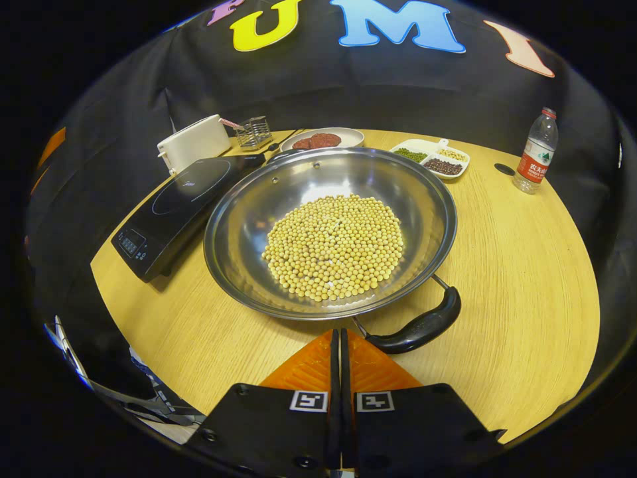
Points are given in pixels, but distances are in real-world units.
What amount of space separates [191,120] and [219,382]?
1.104 m

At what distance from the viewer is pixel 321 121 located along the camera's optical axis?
2.068 ft

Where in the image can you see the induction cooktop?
(176, 202)

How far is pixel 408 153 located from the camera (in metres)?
0.404

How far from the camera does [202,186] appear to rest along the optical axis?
36.0 centimetres

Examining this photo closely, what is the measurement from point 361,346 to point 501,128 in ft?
2.315

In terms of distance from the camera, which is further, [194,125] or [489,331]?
[194,125]

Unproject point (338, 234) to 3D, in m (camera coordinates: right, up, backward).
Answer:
(0.024, 0.007, -0.262)

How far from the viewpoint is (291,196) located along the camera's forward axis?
1.020ft

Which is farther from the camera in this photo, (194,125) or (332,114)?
(332,114)

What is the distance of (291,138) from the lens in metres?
0.518

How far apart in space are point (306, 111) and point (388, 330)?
2.465 ft

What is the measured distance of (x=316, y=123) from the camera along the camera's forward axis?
0.645 m

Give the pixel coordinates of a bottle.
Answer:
(531, 153)

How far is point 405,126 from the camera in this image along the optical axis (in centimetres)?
53.0

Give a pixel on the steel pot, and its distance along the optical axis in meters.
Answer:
(246, 219), 0.270 meters

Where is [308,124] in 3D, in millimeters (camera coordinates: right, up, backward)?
(-45, 459, -658)

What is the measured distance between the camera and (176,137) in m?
0.431

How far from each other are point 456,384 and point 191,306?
318 mm

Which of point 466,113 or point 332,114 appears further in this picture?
point 332,114
